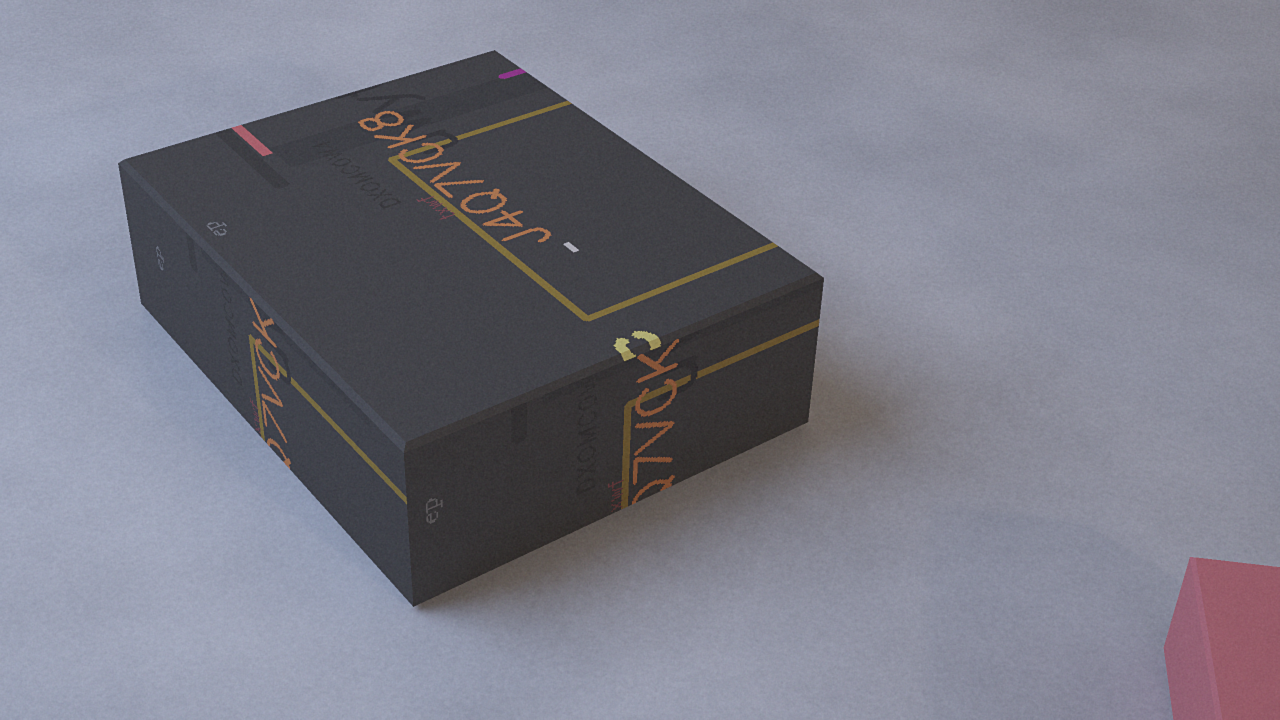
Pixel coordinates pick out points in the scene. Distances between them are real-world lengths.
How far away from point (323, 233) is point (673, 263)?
0.050 meters

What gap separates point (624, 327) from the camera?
0.769 feet

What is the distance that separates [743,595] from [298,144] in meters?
0.099

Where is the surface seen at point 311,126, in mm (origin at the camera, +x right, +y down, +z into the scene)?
(-51, -36, 275)

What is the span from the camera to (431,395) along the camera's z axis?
221 mm

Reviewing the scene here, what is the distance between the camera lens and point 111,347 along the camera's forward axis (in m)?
0.273

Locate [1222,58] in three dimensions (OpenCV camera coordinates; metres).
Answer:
(0.120, -0.062, 0.366)

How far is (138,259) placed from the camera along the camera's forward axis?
274mm

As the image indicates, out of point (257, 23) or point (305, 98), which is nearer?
point (305, 98)

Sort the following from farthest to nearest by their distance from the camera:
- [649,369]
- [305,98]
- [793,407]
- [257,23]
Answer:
[257,23], [305,98], [793,407], [649,369]

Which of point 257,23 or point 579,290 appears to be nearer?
point 579,290

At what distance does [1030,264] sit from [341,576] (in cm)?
13.2

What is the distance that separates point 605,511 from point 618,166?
56mm

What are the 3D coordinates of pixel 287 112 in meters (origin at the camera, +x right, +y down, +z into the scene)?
(-0.055, -0.039, 0.279)

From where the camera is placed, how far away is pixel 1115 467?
257 mm

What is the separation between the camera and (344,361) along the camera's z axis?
22.6 centimetres

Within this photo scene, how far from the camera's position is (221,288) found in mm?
247

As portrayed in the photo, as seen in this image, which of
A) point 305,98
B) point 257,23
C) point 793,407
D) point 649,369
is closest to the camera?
point 649,369

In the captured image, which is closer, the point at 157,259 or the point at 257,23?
the point at 157,259

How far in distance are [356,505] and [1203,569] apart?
10.7cm

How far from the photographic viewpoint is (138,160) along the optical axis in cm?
26.5

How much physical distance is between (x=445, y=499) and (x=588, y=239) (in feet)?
0.160

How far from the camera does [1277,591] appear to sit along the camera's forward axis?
21.3cm
